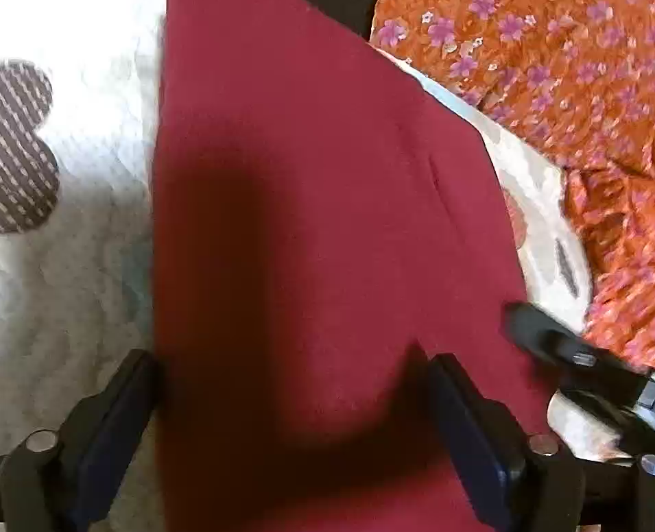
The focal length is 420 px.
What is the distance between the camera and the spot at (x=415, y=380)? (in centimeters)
13.6

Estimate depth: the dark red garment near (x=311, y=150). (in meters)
0.146

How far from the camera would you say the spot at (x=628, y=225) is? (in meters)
0.544

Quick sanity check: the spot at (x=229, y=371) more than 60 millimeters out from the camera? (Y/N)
Y

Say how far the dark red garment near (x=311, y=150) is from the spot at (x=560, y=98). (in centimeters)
47.5

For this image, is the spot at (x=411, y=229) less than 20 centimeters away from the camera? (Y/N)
Y

